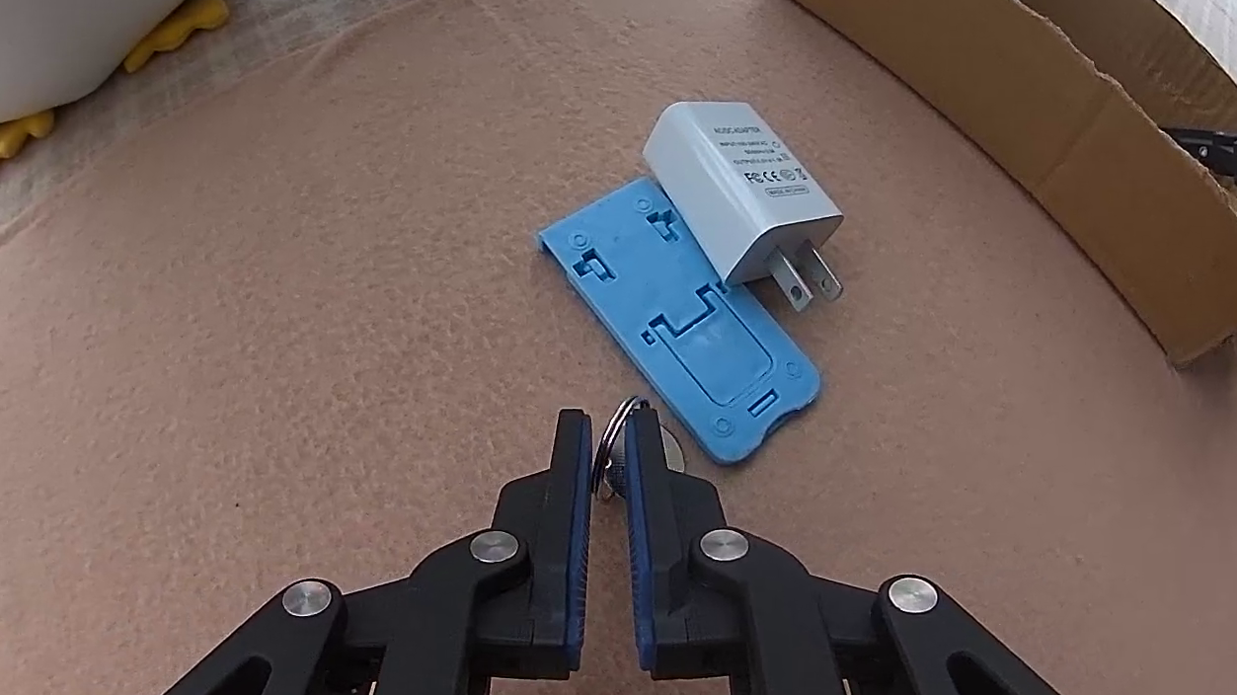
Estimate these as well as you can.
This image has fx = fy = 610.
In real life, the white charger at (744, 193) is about 6 centimeters long.
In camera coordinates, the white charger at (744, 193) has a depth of 14 centimeters.
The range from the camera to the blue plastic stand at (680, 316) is 15 centimeters.
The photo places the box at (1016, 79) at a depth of 17 centimeters.
